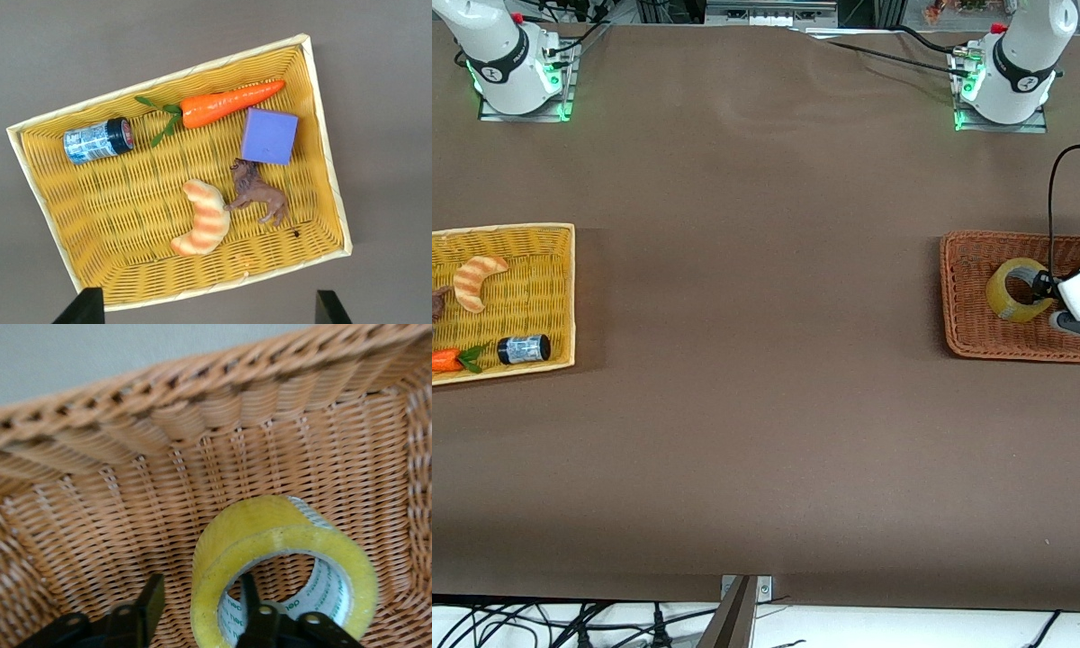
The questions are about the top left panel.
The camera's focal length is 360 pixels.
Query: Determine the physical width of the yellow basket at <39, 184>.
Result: 38.2 centimetres.
